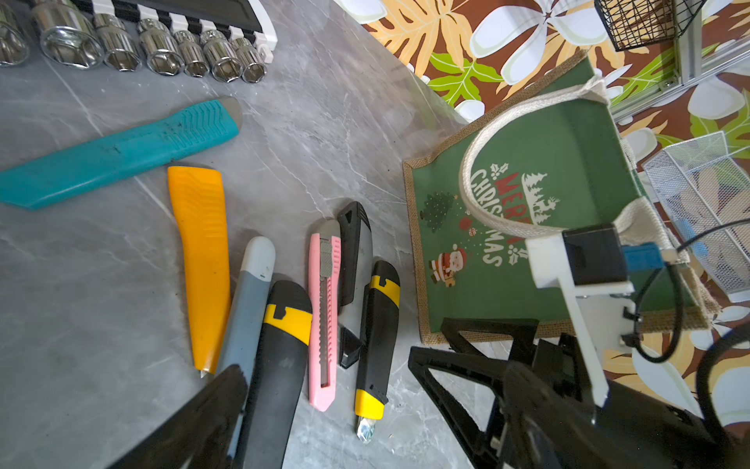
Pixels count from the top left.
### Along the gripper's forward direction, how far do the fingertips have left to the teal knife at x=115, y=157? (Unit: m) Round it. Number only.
0.11

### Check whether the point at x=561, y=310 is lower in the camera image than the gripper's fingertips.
no

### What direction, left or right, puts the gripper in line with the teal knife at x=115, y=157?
left

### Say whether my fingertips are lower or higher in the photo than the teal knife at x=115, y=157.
lower

